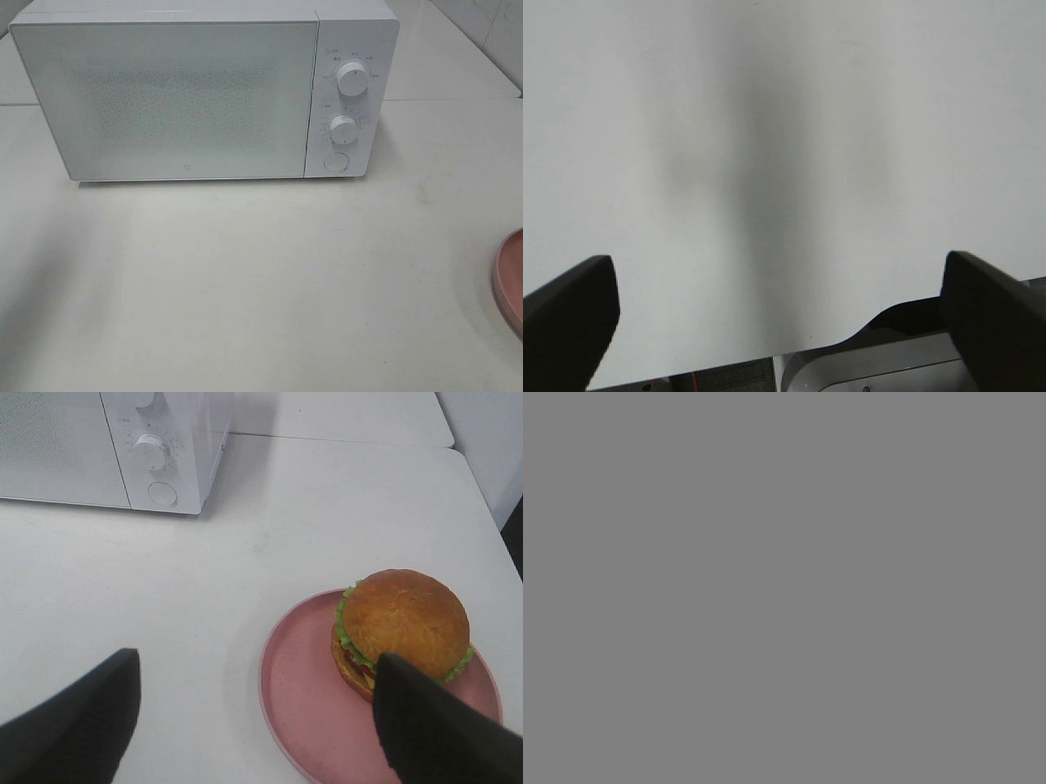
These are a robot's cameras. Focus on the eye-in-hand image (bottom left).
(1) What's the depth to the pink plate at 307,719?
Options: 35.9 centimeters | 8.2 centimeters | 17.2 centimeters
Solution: 35.9 centimeters
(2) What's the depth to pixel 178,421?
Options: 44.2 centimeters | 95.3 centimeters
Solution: 44.2 centimeters
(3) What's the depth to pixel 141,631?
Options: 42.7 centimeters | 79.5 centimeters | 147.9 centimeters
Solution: 42.7 centimeters
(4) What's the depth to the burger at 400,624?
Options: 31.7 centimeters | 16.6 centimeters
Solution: 31.7 centimeters
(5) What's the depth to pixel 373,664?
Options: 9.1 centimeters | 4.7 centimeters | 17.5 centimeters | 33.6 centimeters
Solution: 33.6 centimeters
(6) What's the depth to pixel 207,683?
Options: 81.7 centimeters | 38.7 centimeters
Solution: 38.7 centimeters
